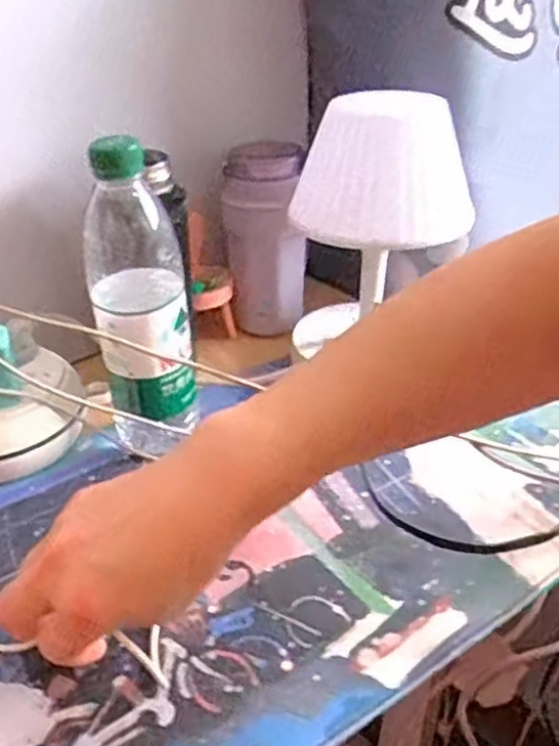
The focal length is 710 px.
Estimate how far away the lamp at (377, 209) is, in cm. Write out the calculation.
Edge pixels: (342, 94), (340, 334)
Actual size ~ 18.4 cm
Apparent size = sqrt((342 - 340)**2 + (334 - 94)**2) = 240 px
Distance from the camera = focal length * actual size / apparent size = 710 * 18.4 / 240 = 54.4 cm
